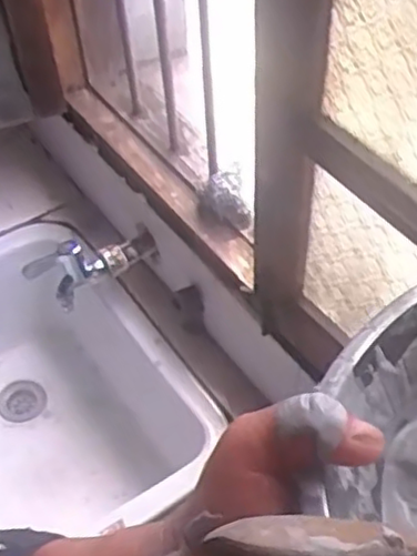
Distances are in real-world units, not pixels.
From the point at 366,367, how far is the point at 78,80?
0.88 metres

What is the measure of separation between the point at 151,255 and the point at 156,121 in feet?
0.58

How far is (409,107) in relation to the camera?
50.7 centimetres

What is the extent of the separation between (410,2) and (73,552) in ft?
1.22

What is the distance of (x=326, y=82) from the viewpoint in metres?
0.56

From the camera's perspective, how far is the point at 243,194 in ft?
2.86

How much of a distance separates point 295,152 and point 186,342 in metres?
0.44

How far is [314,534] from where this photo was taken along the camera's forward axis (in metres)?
0.22

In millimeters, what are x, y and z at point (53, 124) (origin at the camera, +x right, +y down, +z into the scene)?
(-209, -204, 1070)

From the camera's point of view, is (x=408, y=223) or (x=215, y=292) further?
(x=215, y=292)

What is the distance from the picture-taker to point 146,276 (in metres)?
1.02

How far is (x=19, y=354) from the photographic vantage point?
3.794 ft

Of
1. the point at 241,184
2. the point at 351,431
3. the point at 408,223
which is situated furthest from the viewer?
the point at 241,184

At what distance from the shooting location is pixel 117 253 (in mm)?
949

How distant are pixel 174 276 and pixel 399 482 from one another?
27.22 inches

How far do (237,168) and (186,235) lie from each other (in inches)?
4.07

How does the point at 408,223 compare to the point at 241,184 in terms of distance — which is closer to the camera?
the point at 408,223

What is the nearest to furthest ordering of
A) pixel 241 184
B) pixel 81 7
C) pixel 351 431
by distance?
pixel 351 431 → pixel 241 184 → pixel 81 7

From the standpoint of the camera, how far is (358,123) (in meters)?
0.56

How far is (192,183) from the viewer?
3.072ft

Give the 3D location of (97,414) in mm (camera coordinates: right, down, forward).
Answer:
(-161, 197, 1068)

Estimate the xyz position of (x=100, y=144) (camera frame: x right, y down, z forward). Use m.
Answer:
(-0.138, -0.168, 1.005)
